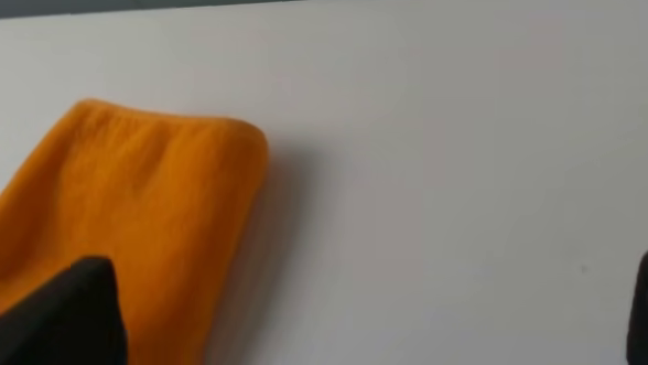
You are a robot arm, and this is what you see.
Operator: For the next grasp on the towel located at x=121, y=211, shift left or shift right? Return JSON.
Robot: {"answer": "left"}
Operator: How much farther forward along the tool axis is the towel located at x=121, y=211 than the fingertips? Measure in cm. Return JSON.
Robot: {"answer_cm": 27.3}
